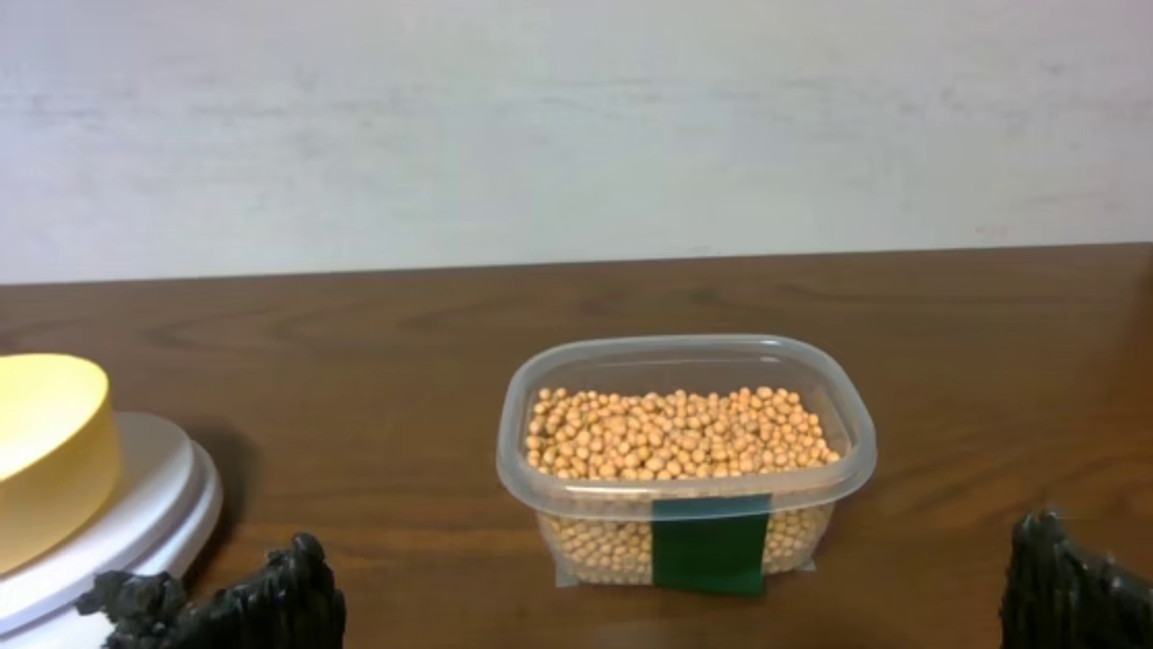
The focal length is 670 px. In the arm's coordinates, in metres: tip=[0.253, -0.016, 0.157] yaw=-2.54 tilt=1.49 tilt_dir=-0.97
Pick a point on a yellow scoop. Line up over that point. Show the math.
Yellow scoop: at (56, 420)
Going straight down, the gripper lands: below the picture
Error right in the picture ≈ -0.255 m
Error up in the picture ≈ 0.165 m
Picture right, in the arm's axes = (cos(yaw), sin(yaw)) = (cos(-2.54), sin(-2.54)) = (-0.824, -0.566)
Picture up, in the arm's axes = (-sin(yaw), cos(yaw)) = (0.566, -0.824)
Move = error right * picture right + error up * picture up = -0.255 * (-0.824, -0.566) + 0.165 * (0.566, -0.824) = (0.304, 0.008) m
New position = tip + move = (0.253, -0.016) + (0.304, 0.008) = (0.557, -0.008) m
Length of the move = sqrt(0.304^2 + 0.008^2) = 0.304 m
Lined up before the move (within 0.02 m)? 0.304 >= 0.02, so no
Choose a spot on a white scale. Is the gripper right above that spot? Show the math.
White scale: at (145, 538)
Going straight down, the gripper lands: below the picture
Error right in the picture ≈ -0.218 m
Error up in the picture ≈ 0.142 m
Picture right, in the arm's axes = (cos(yaw), sin(yaw)) = (cos(-2.54), sin(-2.54)) = (-0.824, -0.566)
Picture up, in the arm's axes = (-sin(yaw), cos(yaw)) = (0.566, -0.824)
Move = error right * picture right + error up * picture up = -0.218 * (-0.824, -0.566) + 0.142 * (0.566, -0.824) = (0.260, 0.006) m
New position = tip + move = (0.253, -0.016) + (0.260, 0.006) = (0.513, -0.010) m
Length of the move = sqrt(0.260^2 + 0.006^2) = 0.260 m
Lined up (within 0.02 m)? 0.260 >= 0.02, so no
